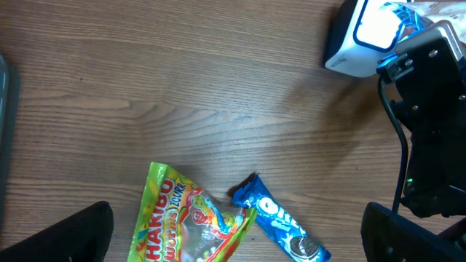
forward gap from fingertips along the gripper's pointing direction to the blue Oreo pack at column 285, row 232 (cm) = 17.9
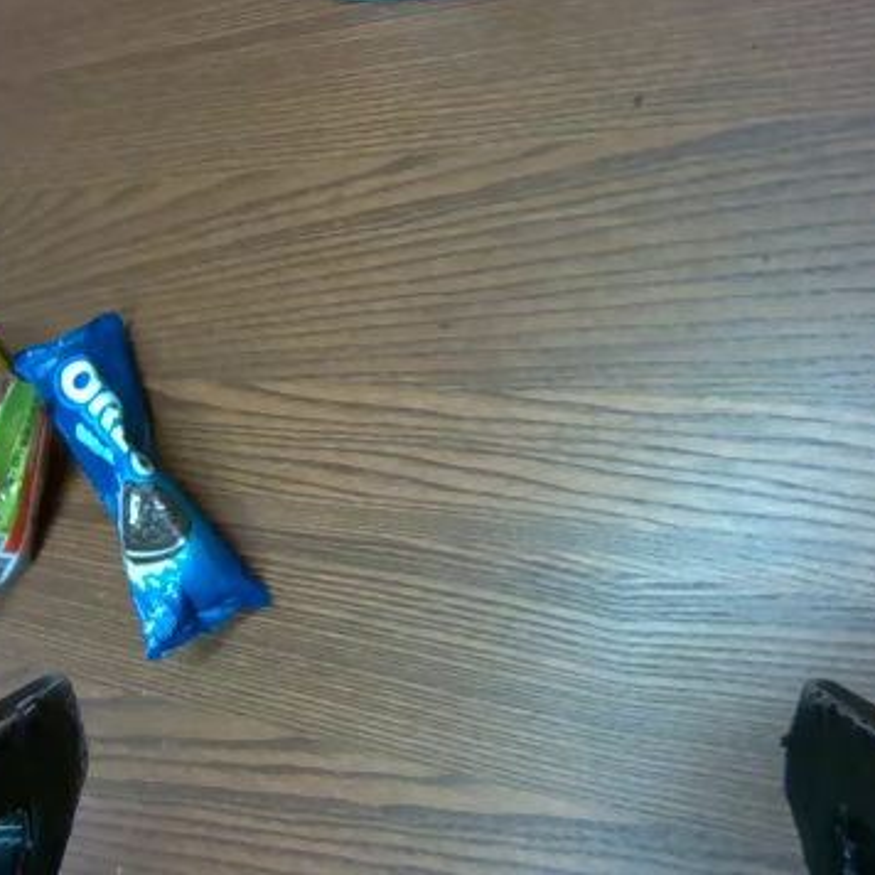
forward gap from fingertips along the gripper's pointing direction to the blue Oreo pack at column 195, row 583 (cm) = 22.9
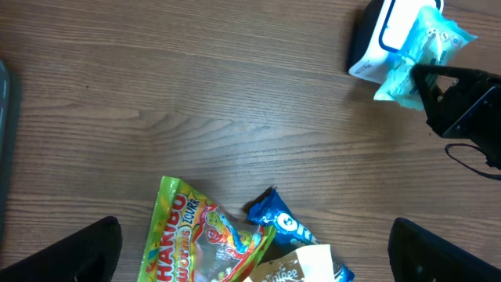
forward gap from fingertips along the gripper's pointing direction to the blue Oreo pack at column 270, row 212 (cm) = 20.0
